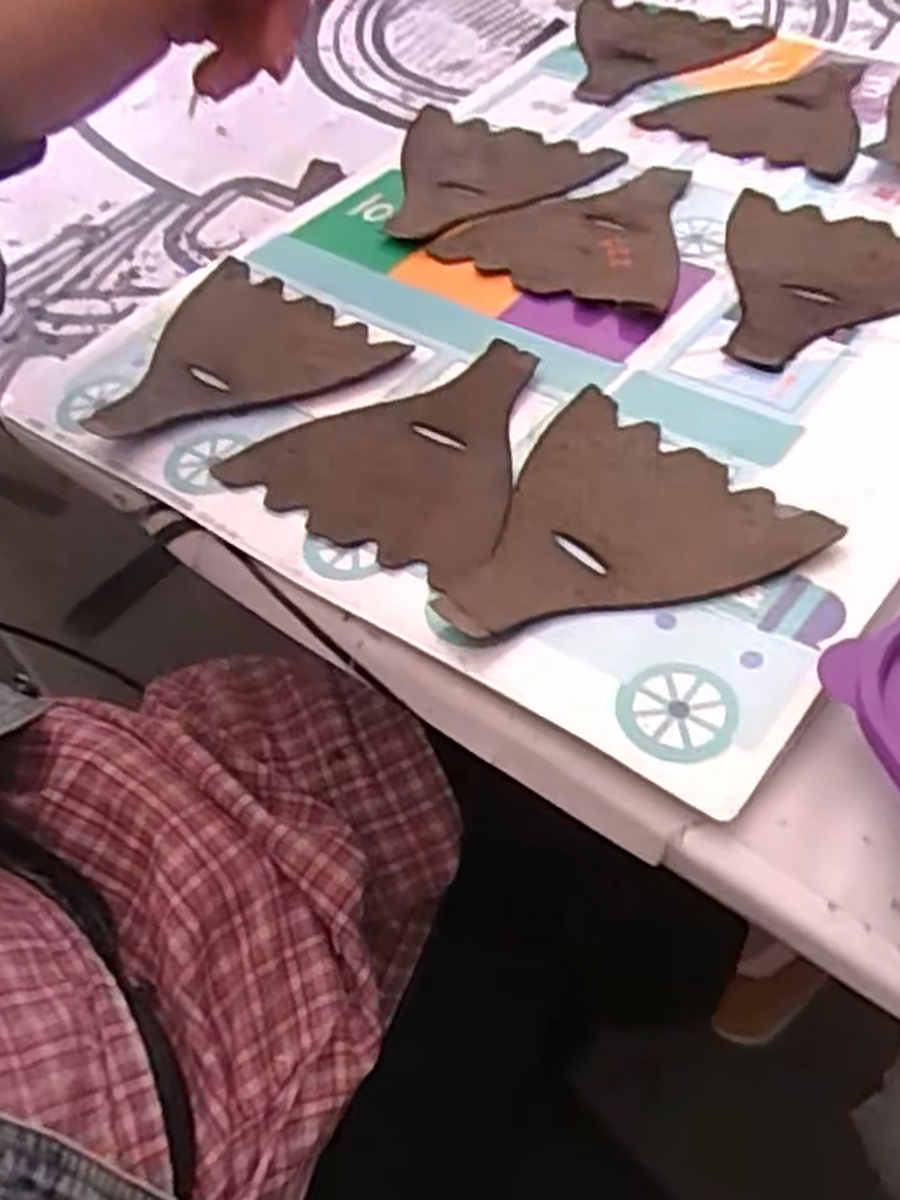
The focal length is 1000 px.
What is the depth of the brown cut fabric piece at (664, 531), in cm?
38.2
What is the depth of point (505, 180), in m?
0.566
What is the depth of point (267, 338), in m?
0.470
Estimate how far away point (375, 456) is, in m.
0.421
